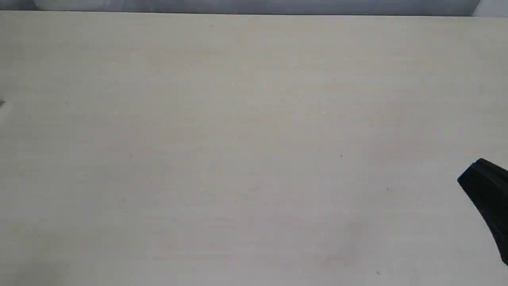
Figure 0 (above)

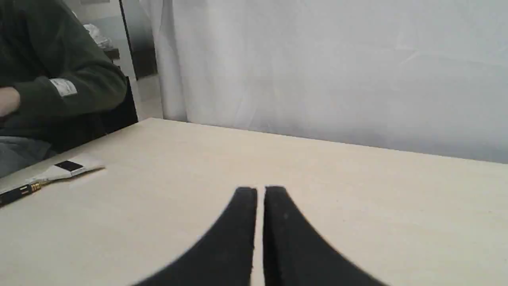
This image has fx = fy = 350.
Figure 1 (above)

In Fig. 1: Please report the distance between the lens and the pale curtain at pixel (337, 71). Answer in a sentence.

The depth of the pale curtain at pixel (337, 71) is 72.0 cm.

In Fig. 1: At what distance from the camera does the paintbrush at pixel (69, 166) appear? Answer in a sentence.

The camera sees the paintbrush at pixel (69, 166) at a depth of 73.9 cm.

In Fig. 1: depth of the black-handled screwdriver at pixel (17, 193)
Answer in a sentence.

The distance from the camera to the black-handled screwdriver at pixel (17, 193) is 63.9 cm.

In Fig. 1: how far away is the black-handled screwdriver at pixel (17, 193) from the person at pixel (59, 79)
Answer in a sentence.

A straight line from the person at pixel (59, 79) to the black-handled screwdriver at pixel (17, 193) would be 23.3 cm long.

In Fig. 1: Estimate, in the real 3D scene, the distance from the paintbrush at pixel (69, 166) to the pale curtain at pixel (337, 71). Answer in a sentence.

The real-world distance between the paintbrush at pixel (69, 166) and the pale curtain at pixel (337, 71) is approximately 58.4 cm.

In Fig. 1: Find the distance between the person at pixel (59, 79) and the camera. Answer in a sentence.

The person at pixel (59, 79) appears at a camera distance of 71.9 cm.

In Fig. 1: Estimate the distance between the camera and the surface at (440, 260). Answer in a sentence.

Along the camera's viewing axis, the surface at (440, 260) is 40.7 cm out.

